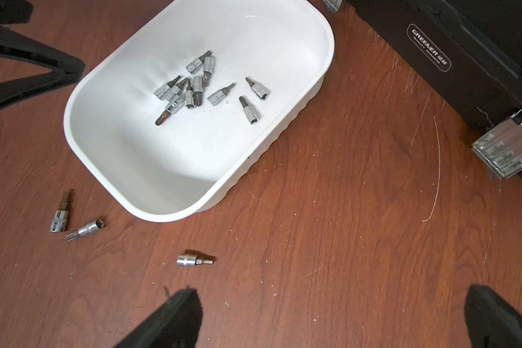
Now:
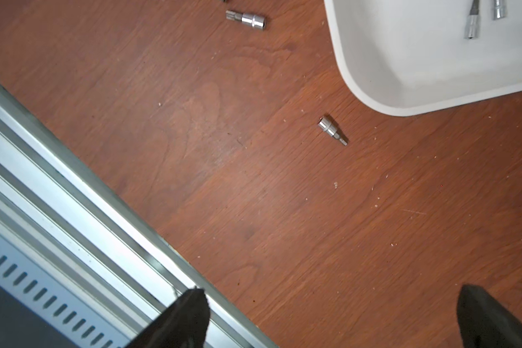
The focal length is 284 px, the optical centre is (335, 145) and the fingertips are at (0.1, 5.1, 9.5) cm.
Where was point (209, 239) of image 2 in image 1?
out of view
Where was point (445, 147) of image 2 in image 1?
[298, 200]
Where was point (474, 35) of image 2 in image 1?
[256, 116]
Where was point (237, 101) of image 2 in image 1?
[105, 298]
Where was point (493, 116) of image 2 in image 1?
[316, 152]
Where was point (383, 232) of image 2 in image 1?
[298, 313]
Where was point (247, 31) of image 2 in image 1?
[91, 238]
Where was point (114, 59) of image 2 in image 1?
out of view
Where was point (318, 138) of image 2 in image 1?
[189, 275]
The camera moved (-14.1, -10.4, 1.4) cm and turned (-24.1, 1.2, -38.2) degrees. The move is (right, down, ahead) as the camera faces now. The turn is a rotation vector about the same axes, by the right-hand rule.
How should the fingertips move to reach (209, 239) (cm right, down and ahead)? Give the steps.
Same point in image 1: out of view, so can't triangulate
Depth by eye ≈ 27.7 cm
Right of the camera ≈ -12.3 cm
Down from the camera ≈ 8.6 cm
From the fingertips = (right, down, depth) - fingertips = (-12.3, 8.6, 27.7) - (0.1, 5.1, 9.5) = (-12.4, 3.5, 18.2) cm
Is that point where the fingertips would close? no
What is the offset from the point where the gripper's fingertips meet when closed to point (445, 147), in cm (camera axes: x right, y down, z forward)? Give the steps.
Same point in image 1: (298, 200)
Lens distortion: small
Without the rotation = (298, 200) rotated by (24.1, -1.2, 38.2) degrees = (304, 49)
Parallax in x = 304 - 445 = -141 px
Pixels from centre = 304 - 335 = -31 px
Depth = (focal length · move right - pixels from centre · move ahead) / parallax = (284 · (-14.1) - (-31) · 1.4) / (-141) = (-4004.4 - (-43.4)) / (-141) = -3961 / (-141) = 28.1 cm
Right of the camera = (x - centre x) · depth / focal length = (445 - 335) · 28.1 / 284 = 10.9 cm
Down from the camera = (y - centre y) · depth / focal length = (147 - 145) · 28.1 / 284 = 0.2 cm
From the fingertips = (right, down, depth) - fingertips = (10.9, 0.2, 28.1) - (0.1, 5.1, 9.5) = (10.8, -4.9, 18.6) cm
Is that point where the fingertips would close? no
